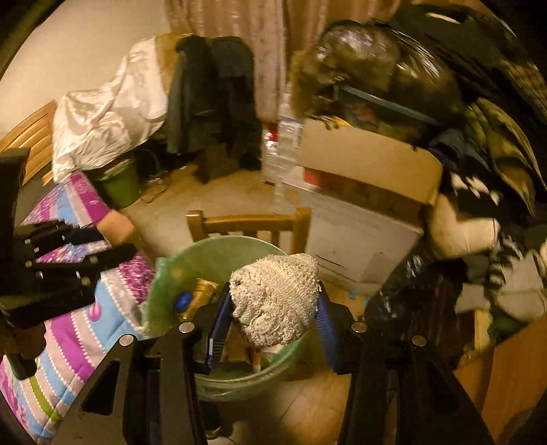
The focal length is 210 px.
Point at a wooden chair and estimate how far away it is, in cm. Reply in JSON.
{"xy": [250, 223], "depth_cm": 42.4}
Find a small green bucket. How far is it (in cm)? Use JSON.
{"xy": [120, 185], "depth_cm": 112.2}
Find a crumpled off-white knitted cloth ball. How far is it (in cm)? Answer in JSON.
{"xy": [274, 301], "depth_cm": 10.5}
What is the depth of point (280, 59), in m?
0.84
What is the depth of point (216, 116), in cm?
102.0
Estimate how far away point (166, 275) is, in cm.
30.7
